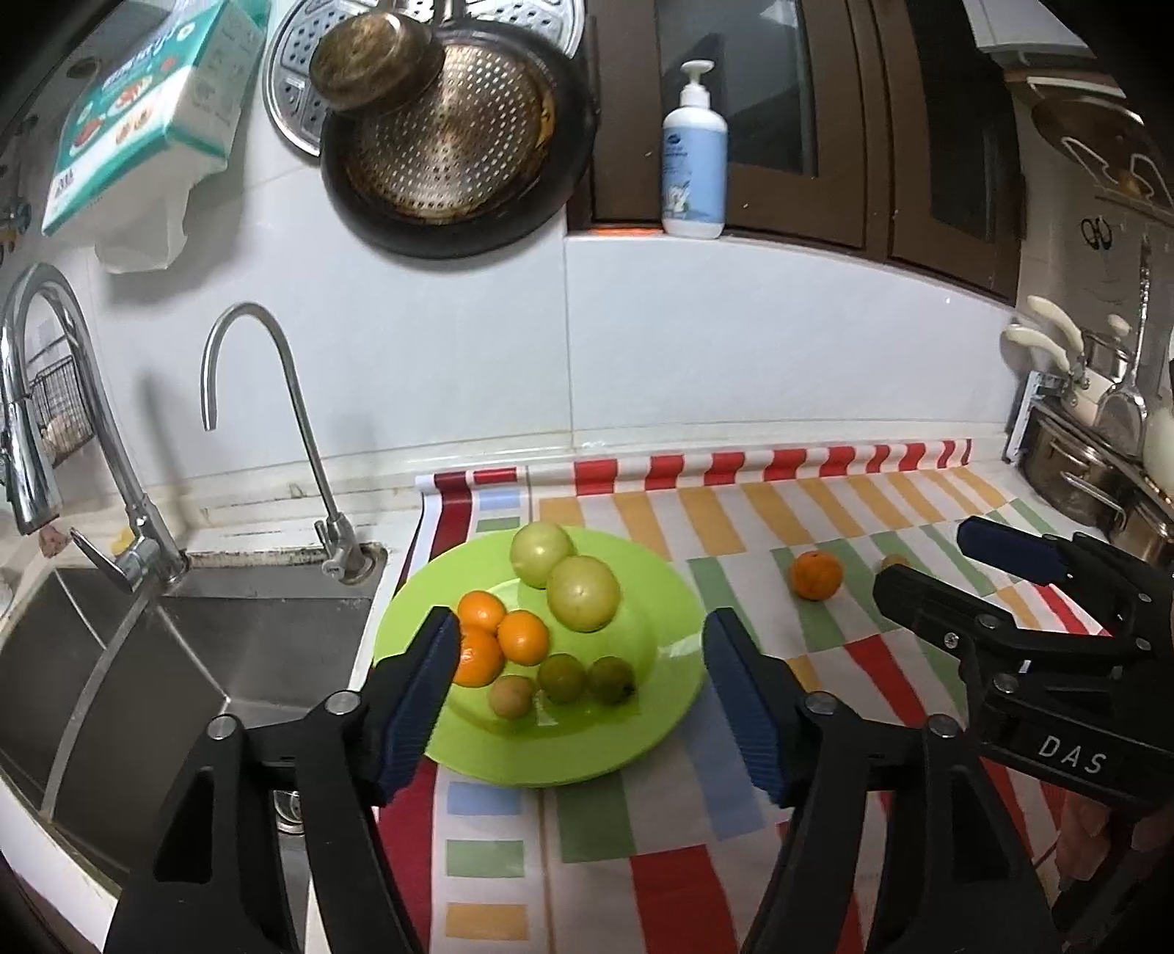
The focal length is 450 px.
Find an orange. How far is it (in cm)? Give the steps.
Pixel: (523, 637)
Edge pixels: (497, 637), (549, 637)
Size in pixels = 549 - 497 = 52 px
Actual size ≈ 3.2 cm
Depth = focal length * actual size / size in pixels = 450 * 3.2 / 52 = 27.7 cm
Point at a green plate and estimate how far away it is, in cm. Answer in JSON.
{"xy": [580, 740], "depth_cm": 22.3}
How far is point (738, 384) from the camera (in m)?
0.429
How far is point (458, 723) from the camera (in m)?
0.231
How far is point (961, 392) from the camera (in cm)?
45.4
